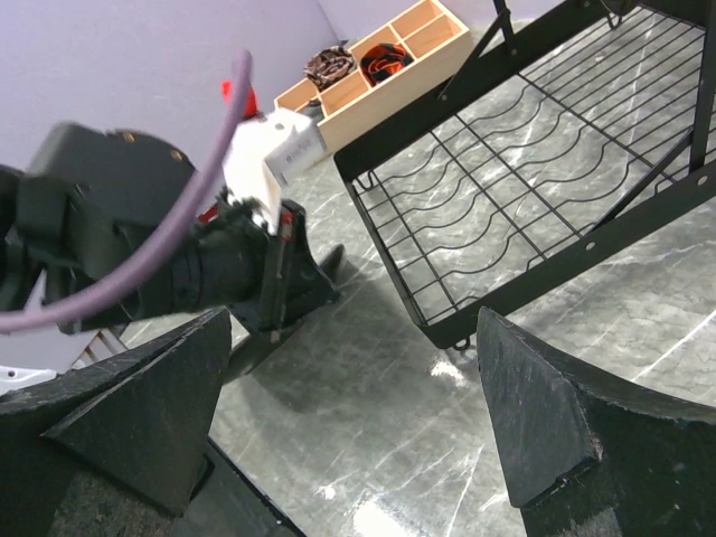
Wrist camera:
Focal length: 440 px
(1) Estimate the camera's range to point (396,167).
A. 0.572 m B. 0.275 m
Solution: A
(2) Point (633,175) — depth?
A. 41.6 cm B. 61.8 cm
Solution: A
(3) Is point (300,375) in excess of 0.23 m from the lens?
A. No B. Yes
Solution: B
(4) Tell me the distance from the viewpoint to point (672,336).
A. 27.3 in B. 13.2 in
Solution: B
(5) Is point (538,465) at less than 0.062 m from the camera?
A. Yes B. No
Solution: B
